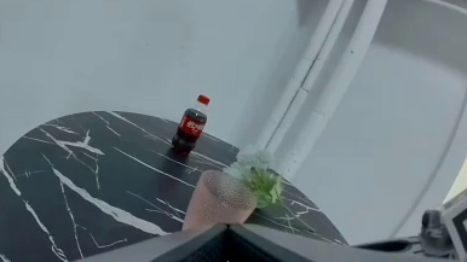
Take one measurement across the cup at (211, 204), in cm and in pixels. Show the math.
True size ≈ 7.1 cm
Opposite edges: (191, 197), (247, 218)
Size in the image = √((247 − 191)² + (218 − 197)²) = 60 px
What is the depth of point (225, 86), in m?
0.97
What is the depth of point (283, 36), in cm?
103.8
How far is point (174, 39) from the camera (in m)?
0.71
